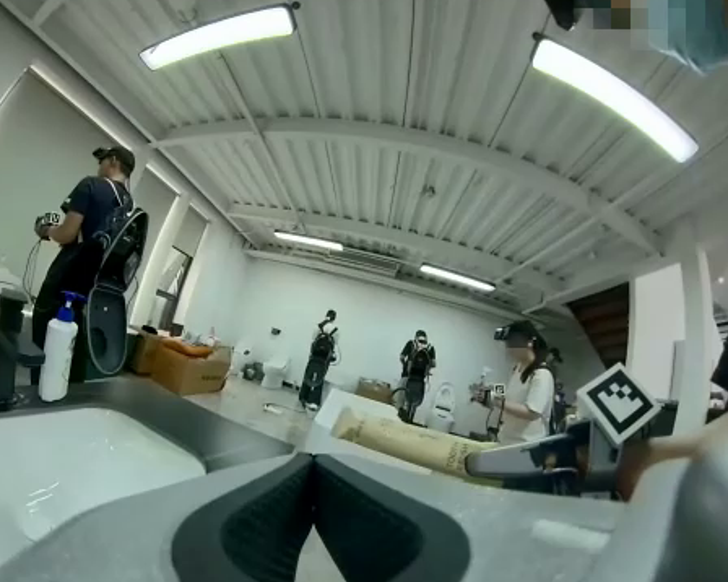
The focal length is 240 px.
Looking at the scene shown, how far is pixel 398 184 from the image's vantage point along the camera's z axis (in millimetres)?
2850

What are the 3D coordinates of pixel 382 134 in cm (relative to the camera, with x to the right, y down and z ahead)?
(19.9, -134.7, 202.6)

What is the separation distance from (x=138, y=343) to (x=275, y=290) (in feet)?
9.443

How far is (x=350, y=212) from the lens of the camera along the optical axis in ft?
11.960

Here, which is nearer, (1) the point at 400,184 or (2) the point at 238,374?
(1) the point at 400,184

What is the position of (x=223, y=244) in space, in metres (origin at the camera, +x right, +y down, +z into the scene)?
(-2.605, -0.963, 4.195)

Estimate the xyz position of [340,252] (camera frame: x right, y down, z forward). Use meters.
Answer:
(-0.421, -0.710, 4.562)

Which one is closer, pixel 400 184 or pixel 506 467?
pixel 506 467

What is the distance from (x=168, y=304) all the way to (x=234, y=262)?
163.0 centimetres

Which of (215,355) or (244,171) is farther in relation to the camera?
(244,171)

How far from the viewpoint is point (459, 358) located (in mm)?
4586

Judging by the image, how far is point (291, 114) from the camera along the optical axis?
2.111 metres

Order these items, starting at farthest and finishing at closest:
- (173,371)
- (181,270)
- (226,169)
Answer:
(181,270), (226,169), (173,371)

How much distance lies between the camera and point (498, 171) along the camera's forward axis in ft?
6.620

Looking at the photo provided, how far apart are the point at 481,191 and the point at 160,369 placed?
4.135 metres

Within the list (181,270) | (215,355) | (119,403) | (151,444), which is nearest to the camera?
(151,444)

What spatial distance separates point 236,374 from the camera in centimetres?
399.1

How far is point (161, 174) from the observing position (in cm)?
258.4

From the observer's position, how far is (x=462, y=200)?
2827mm

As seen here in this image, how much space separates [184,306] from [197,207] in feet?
5.580

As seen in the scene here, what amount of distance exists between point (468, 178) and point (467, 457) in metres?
2.797

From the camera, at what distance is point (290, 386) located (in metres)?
4.322

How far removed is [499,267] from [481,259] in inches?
12.04
